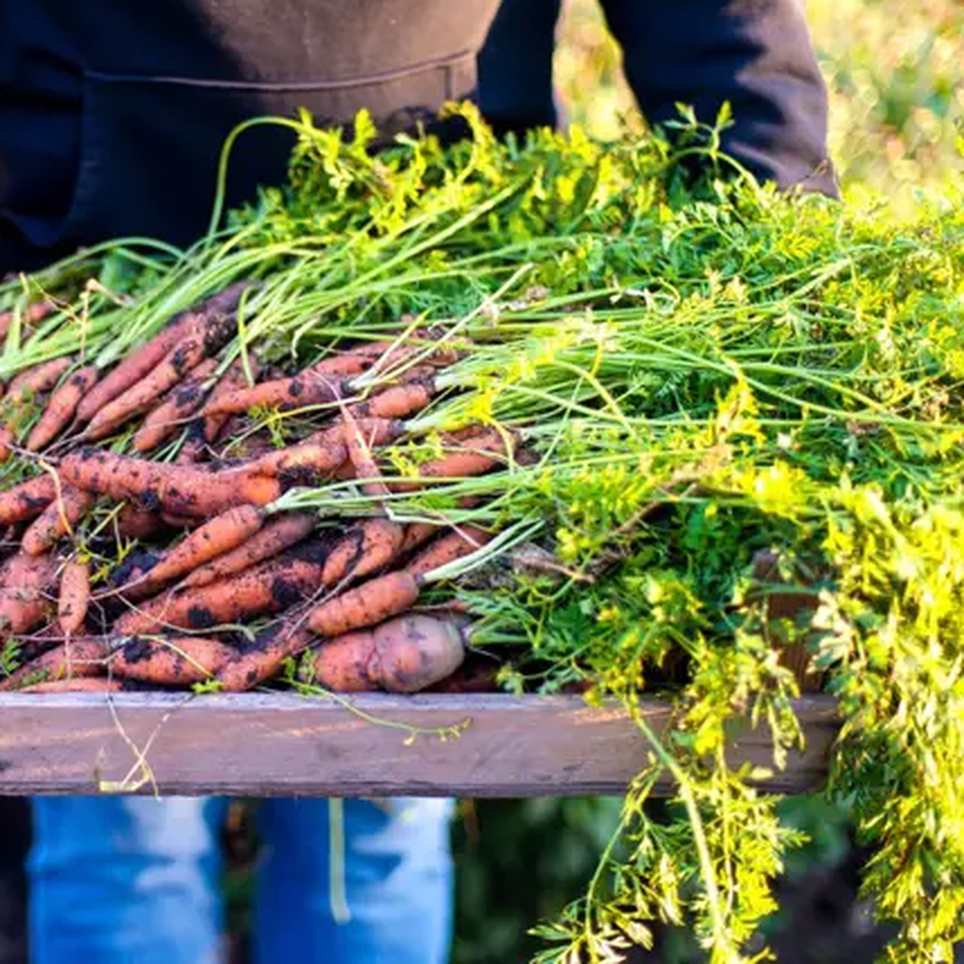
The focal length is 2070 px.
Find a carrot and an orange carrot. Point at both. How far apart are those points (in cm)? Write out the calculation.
Carrot: at (230, 595), depth: about 114.7 cm
Orange carrot: at (165, 483), depth: about 117.0 cm
Difference across the image: about 7.2 cm
Depth difference = 117.0 - 114.7 = 2.3 cm
Straight-line distance = sqrt(difference across the image^2 + depth difference^2) = sqrt(7.2^2 + 2.3^2) = 7.6 cm
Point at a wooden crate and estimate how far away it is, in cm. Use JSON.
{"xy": [165, 730], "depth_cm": 109.1}
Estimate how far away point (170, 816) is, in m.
1.31
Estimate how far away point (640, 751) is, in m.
1.08
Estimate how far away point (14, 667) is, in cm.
113.9
